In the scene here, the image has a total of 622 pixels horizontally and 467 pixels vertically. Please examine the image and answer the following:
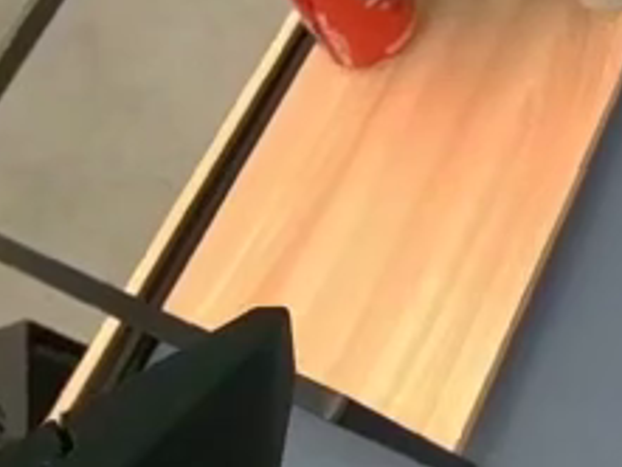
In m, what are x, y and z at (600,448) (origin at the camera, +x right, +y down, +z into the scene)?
(0.151, 0.112, 0.461)

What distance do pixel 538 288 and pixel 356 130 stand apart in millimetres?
145

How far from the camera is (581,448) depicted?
0.465 meters

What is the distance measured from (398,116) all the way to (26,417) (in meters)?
0.563

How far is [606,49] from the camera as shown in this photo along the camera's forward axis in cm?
50.5

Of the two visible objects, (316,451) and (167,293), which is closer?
(316,451)

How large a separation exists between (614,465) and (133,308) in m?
0.250

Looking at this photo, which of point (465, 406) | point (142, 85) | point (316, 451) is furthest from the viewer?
point (142, 85)

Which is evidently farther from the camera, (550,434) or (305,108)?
(305,108)

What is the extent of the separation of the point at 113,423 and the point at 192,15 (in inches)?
74.34

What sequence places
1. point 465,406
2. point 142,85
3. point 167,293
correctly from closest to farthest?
point 465,406, point 167,293, point 142,85

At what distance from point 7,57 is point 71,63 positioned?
17.7 cm

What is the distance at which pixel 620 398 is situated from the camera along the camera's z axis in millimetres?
467

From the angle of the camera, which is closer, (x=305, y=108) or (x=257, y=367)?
(x=257, y=367)

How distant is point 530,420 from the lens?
483 mm

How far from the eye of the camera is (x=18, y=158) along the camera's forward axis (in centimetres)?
191.0

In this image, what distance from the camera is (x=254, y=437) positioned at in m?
0.096

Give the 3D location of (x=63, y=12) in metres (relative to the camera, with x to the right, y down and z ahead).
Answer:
(-0.521, -0.477, 2.054)

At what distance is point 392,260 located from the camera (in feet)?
1.664

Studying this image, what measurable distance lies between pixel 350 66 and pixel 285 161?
2.83 inches

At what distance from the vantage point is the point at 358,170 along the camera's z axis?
0.540 m

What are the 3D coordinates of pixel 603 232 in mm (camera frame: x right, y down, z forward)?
(169, 0, 507)

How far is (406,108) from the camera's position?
545 millimetres
